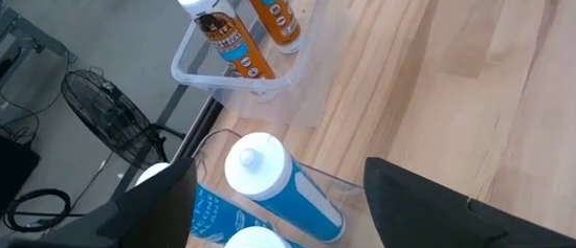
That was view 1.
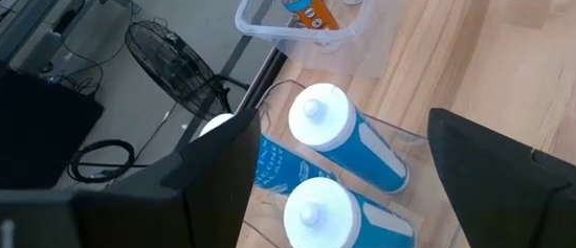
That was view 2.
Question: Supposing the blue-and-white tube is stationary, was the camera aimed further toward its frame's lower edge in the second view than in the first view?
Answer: yes

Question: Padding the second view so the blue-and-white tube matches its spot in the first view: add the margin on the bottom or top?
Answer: top

